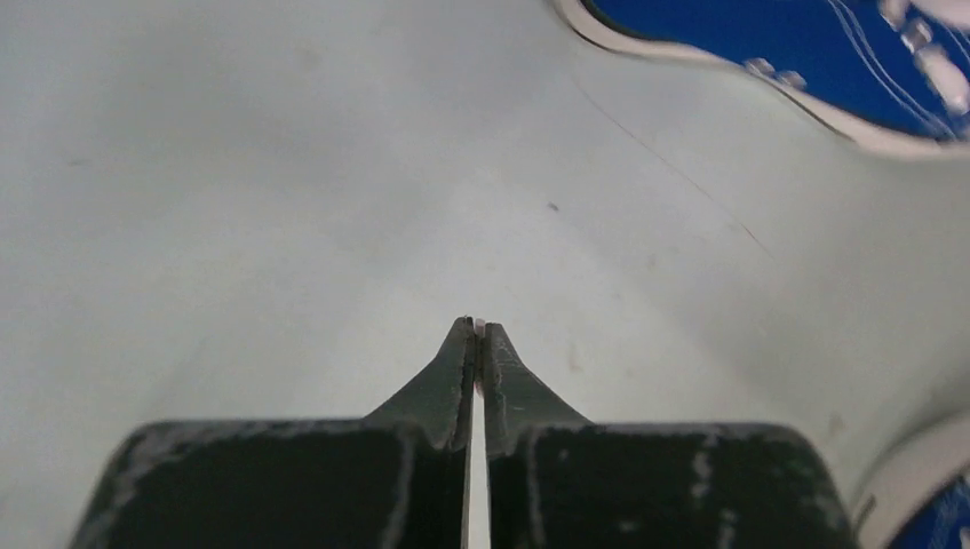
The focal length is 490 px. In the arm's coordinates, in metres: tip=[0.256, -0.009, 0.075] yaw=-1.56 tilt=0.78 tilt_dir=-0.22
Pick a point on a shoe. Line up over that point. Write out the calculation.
Shoe: pixel (864, 60)
Where the gripper would land: (447, 296)
Gap right in the image ≈ 0.149 m
Gap up in the image ≈ 0.092 m
Image right, in the arm's axes = (cos(yaw), sin(yaw)) = (cos(-1.56), sin(-1.56)) = (0.011, -1.000)
Image up, in the arm's axes = (-sin(yaw), cos(yaw)) = (1.000, 0.011)
Move = gap right * image right + gap up * image up = 0.149 * (0.011, -1.000) + 0.092 * (1.000, 0.011) = (0.094, -0.148) m
Goal = tip + move = (0.256, -0.009) + (0.094, -0.148) = (0.350, -0.157) m
Length of the move = sqrt(0.094^2 + (-0.148)^2) = 0.175 m
Lined up already (within 0.02 m)? 0.175 >= 0.02, so no
